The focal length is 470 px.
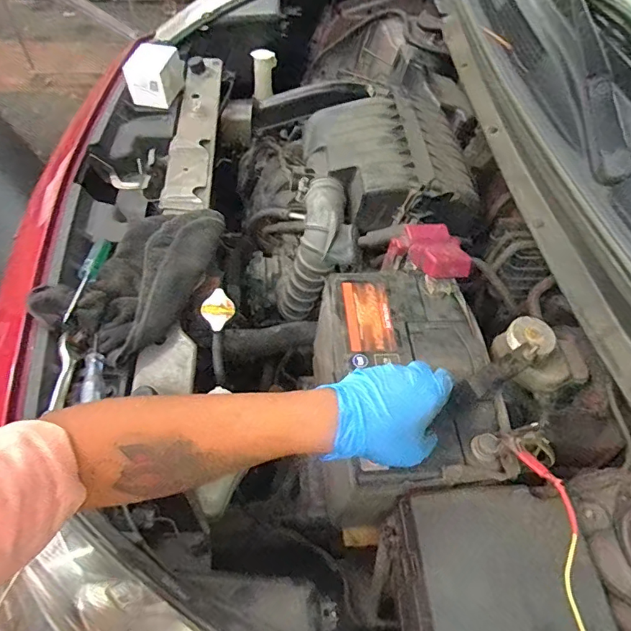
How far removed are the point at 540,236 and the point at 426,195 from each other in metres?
0.151

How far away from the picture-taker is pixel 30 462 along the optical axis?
0.971ft

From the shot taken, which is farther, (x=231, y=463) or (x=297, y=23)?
(x=297, y=23)

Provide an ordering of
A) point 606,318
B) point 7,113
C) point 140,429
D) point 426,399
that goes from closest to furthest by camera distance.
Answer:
point 140,429 → point 426,399 → point 606,318 → point 7,113

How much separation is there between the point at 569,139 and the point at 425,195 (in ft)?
0.615

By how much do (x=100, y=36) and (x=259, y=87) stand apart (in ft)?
5.406

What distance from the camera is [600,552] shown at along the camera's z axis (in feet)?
1.497

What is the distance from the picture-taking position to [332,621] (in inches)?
16.19

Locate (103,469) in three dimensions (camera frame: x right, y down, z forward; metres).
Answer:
(-0.151, 0.109, 0.336)

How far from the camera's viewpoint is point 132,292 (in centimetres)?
60.5

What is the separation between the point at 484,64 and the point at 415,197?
299 millimetres

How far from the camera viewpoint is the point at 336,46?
1208mm

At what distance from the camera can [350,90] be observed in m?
0.861

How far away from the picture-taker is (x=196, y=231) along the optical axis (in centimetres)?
65.3

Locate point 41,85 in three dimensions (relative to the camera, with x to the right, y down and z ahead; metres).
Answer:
(-1.300, -1.094, 2.243)

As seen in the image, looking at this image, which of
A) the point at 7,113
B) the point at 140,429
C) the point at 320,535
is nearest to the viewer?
the point at 140,429

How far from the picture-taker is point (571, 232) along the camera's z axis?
0.562 metres

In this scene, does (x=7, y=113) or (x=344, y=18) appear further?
(x=7, y=113)

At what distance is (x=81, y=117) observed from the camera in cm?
84.5

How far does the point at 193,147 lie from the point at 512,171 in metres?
0.510

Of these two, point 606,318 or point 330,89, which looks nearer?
point 606,318

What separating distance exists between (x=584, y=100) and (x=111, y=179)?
0.698 m

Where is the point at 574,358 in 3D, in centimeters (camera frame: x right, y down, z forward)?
(34.2, 5.7, 62.4)
